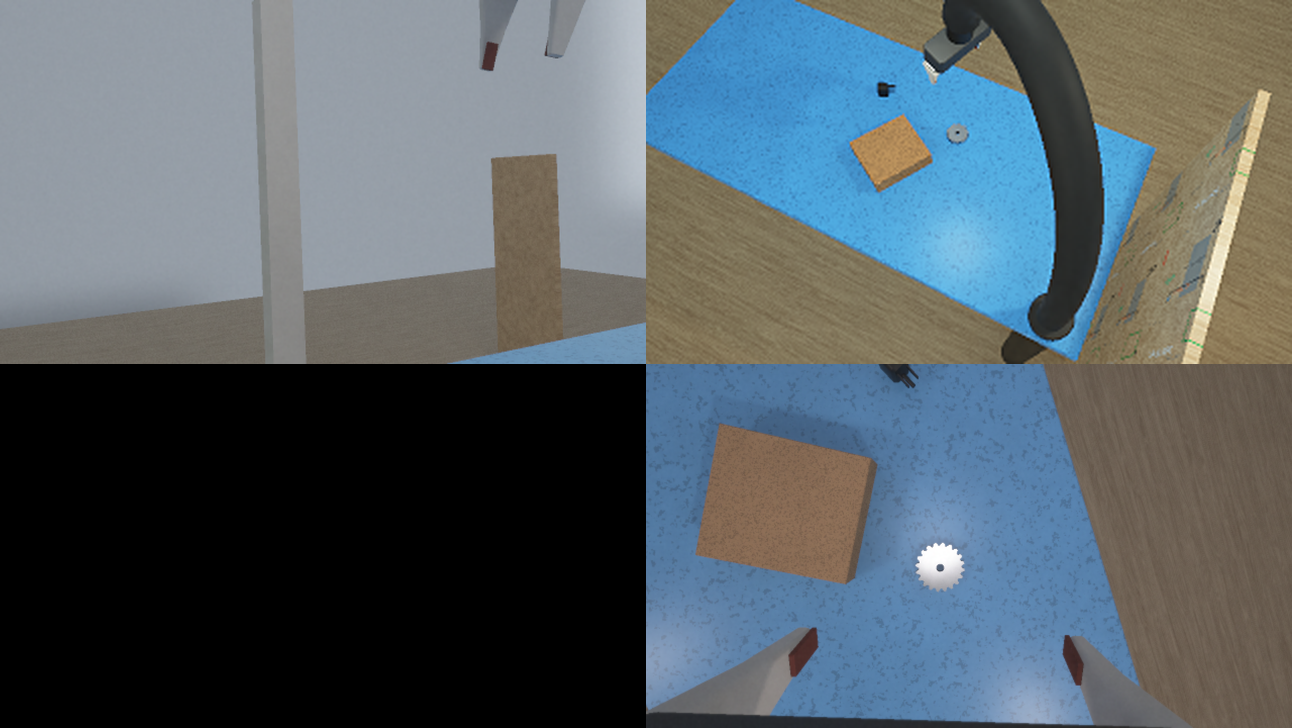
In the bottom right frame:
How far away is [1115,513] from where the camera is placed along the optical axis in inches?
45.81

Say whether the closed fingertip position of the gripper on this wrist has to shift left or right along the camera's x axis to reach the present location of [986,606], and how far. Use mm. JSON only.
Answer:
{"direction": "right", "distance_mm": 30}

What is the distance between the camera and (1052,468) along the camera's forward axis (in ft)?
1.357

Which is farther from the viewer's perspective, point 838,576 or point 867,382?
point 867,382

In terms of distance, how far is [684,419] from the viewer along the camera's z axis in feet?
1.235

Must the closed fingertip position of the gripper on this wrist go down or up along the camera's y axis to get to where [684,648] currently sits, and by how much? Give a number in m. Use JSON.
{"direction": "down", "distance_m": 0.067}

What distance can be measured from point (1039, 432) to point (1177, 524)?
0.970 meters

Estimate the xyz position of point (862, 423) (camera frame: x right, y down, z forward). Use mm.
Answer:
(-111, -128, 392)

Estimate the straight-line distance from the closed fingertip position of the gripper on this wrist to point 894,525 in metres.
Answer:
0.266

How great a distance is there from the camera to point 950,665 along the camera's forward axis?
1.369 feet

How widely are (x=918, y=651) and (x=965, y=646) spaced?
52mm

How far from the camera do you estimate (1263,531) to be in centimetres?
121.3

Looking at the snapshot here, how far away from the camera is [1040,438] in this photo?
410mm

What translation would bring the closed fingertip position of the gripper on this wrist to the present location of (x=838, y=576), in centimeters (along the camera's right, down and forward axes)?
(-11.4, -1.0, 20.6)

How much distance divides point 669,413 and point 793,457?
14.7 cm

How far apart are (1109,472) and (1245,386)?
1.680 feet

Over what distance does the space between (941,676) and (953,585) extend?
10.4cm

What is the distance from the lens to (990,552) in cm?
41.3

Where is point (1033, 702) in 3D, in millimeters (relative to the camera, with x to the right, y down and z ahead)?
(73, 178, 429)

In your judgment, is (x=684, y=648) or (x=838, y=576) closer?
(x=838, y=576)

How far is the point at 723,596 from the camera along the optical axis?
0.391 m

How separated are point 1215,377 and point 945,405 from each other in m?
1.164

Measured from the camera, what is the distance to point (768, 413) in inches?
15.09

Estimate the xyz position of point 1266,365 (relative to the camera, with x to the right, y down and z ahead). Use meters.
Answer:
(0.934, -0.566, 1.178)
